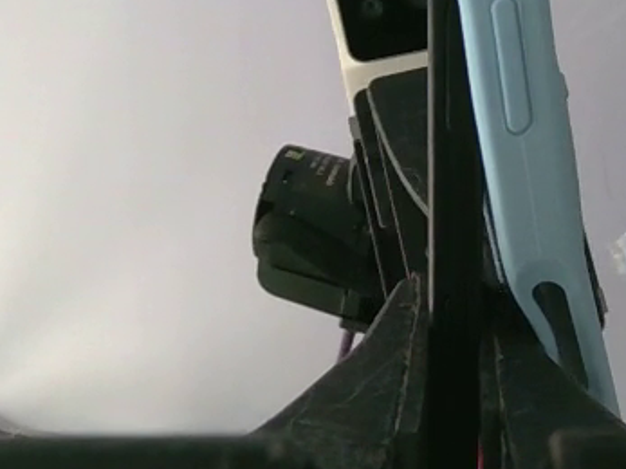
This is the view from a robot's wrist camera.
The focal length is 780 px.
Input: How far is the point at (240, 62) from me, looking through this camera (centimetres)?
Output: Around 72.3 centimetres.
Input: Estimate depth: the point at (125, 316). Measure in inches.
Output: Depth: 34.6 inches.
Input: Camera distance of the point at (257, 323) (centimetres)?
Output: Looks like 83.4 centimetres.
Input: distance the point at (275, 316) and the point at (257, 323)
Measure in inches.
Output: The distance is about 0.9 inches.
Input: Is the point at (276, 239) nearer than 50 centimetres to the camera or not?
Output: Yes.
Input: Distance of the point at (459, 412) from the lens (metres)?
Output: Somewhere near 0.088 metres.
